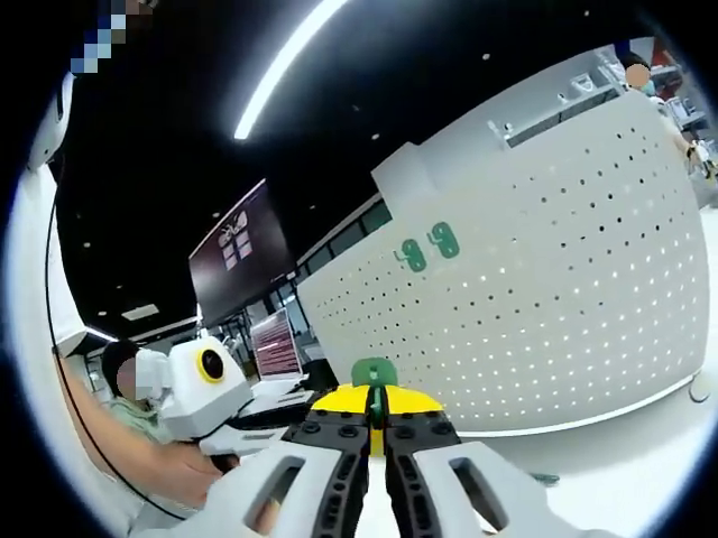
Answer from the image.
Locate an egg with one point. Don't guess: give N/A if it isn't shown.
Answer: N/A
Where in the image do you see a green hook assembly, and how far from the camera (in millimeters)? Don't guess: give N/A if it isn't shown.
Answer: (373,373), 123 millimetres
